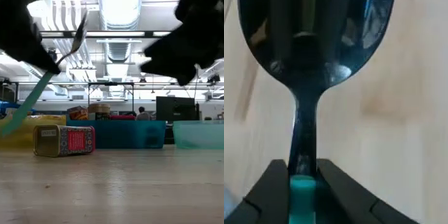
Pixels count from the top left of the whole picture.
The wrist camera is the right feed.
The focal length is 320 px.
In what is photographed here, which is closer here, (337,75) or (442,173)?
(337,75)

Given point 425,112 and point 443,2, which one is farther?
point 443,2

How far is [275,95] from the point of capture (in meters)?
0.255

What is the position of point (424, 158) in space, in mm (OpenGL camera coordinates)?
(60, -33, -235)

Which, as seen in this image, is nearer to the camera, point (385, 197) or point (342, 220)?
point (342, 220)

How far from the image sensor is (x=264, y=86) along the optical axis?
259 millimetres

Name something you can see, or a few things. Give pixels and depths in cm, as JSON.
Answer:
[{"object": "teal handle", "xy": [301, 194], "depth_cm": 8.8}, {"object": "metal bowl", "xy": [317, 8], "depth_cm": 8.2}]

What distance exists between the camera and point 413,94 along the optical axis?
10.29 inches

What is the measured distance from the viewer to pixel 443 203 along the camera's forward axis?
221 millimetres

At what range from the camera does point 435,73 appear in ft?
0.893

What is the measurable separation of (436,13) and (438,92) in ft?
0.276

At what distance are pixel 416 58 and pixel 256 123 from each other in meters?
0.143

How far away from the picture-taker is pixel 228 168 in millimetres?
223

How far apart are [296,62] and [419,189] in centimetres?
16.6

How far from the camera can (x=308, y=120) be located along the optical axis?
0.092 m

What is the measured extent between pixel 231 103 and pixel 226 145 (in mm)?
38

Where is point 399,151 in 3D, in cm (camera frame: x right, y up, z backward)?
(4.4, -2.8, -23.7)

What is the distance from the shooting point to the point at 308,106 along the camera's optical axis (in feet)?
0.298
